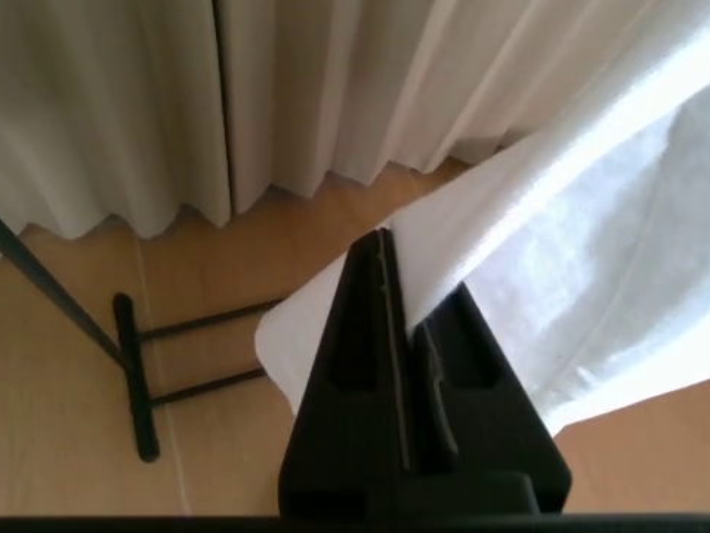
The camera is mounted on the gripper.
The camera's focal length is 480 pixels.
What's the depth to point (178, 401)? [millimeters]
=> 1142 mm.
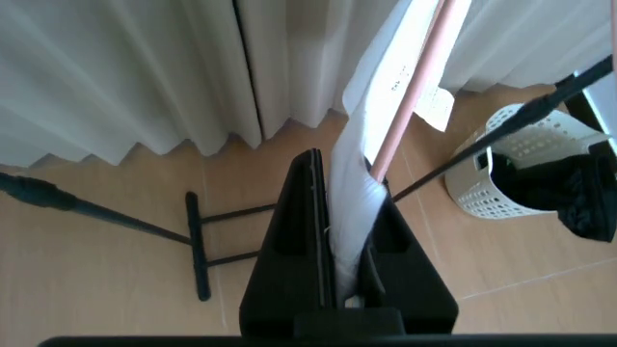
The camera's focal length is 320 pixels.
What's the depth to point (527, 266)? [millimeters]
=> 1218 mm.
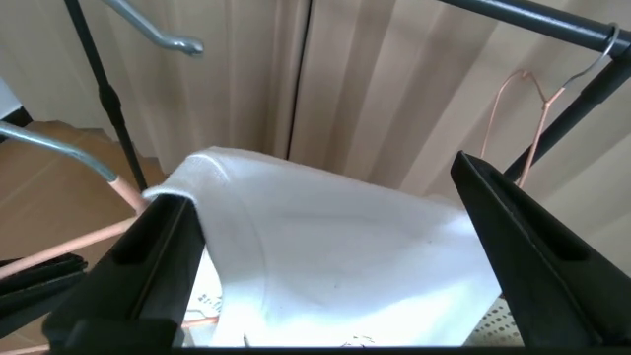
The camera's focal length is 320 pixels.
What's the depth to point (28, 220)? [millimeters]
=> 1309 mm.
